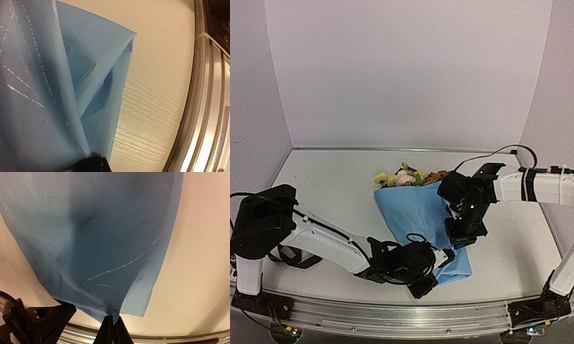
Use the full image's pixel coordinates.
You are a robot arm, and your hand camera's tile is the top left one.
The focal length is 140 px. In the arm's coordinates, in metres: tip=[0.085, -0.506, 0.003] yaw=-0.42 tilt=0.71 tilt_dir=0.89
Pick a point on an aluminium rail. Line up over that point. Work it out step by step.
Aluminium rail: pixel (200, 120)
Where the gripper would land: (99, 161)
Offset right in the image ≈ 0.103 m
Offset up in the image ≈ 0.027 m
Image right, in the arm's axes = (cos(yaw), sin(yaw)) = (cos(-0.42), sin(-0.42)) = (0.913, -0.408)
Image up, in the arm's axes = (-sin(yaw), cos(yaw)) = (0.408, 0.913)
Move = offset right × image right + offset up × image up = 0.103 × (0.913, -0.408) + 0.027 × (0.408, 0.913) = (0.105, -0.017) m
New position = tip + move = (0.085, -0.506) + (0.105, -0.017) = (0.190, -0.523) m
Length of the move = √(0.105² + (-0.017)²) = 0.106 m
Lined up before the move (within 0.02 m)? 0.106 ≥ 0.02, so no
